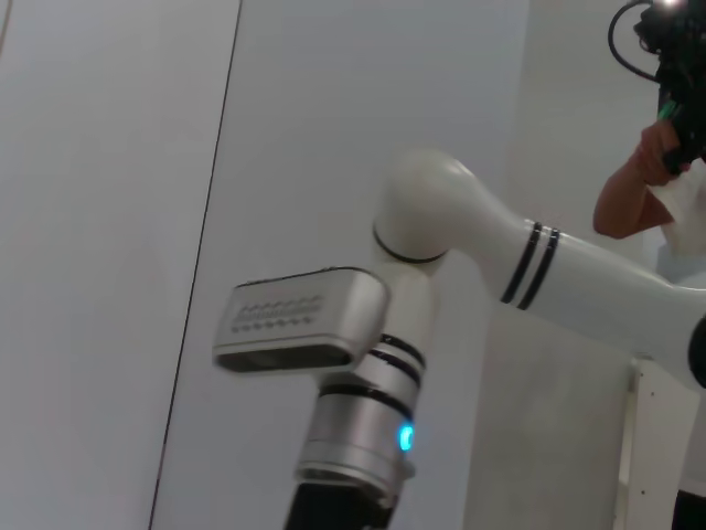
What's the camera depth reading for the surface at (x=202, y=56)? Tell me briefly.
Looks like 85.1 centimetres.
The surface at (x=643, y=442) — depth? Tell me briefly.
Depth: 153.9 centimetres.
Please tell me the depth of the surface at (x=52, y=231) as seen from the camera. Answer in a sentence.
That's 61.1 centimetres.
how far away is the surface at (x=481, y=457) from the camera in this shot
Answer in a sentence.
The camera is 157.3 centimetres from the surface at (x=481, y=457).
what is distance of the surface at (x=230, y=421) to the camera
Tell me briefly.
Approximately 83.6 centimetres.
